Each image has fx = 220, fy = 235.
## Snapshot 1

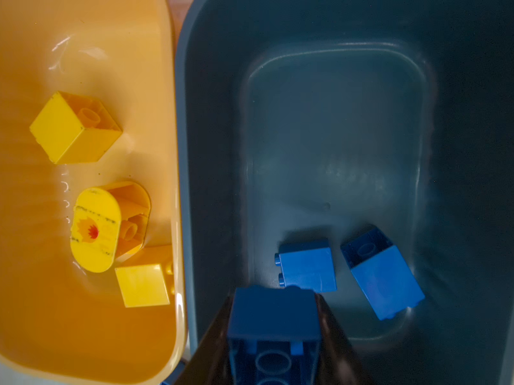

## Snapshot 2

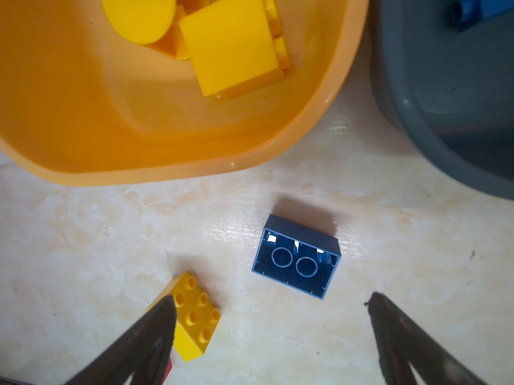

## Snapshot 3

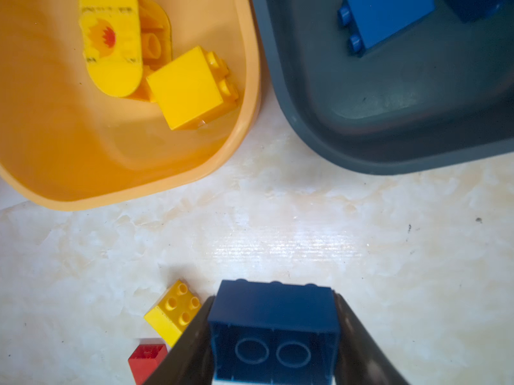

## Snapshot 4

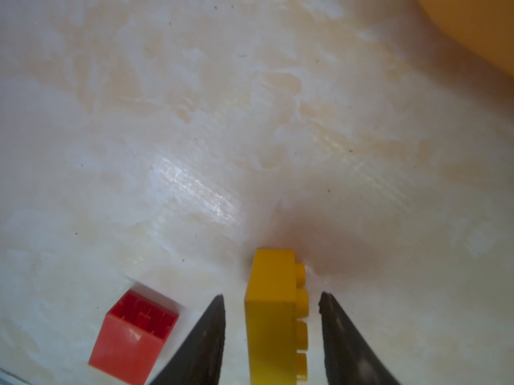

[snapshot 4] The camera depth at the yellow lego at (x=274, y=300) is 0.079 meters.
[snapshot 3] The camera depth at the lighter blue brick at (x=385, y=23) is 0.113 meters.
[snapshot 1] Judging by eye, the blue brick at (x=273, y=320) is 0.078 meters from the camera.
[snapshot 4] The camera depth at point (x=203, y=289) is 0.122 meters.
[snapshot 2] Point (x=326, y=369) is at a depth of 0.179 meters.
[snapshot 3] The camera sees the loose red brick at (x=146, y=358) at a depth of 0.226 meters.
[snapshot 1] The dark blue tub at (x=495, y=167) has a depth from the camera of 0.099 meters.
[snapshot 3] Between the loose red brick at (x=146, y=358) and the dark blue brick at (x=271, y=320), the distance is 0.215 meters.
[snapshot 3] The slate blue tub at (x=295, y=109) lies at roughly 0.089 meters from the camera.
